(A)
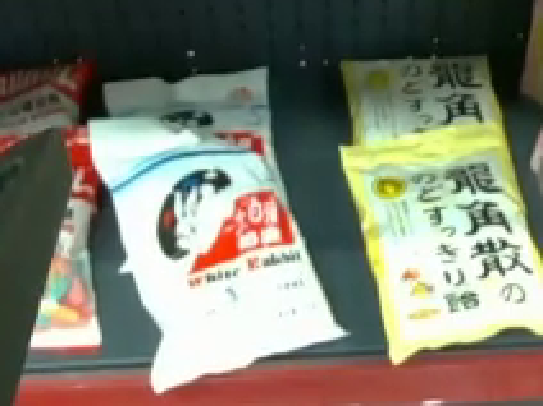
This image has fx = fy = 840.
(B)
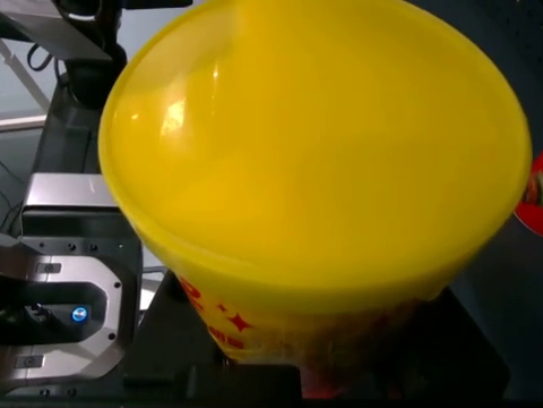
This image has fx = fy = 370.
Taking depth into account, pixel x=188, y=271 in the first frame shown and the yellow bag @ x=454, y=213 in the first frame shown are 199 millimetres apart.
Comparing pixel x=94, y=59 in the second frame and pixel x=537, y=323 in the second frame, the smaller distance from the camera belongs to pixel x=537, y=323 in the second frame.
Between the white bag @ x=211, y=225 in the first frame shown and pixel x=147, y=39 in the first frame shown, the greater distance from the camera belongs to pixel x=147, y=39 in the first frame shown.
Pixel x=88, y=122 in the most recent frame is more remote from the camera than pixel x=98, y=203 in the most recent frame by 74 millimetres.
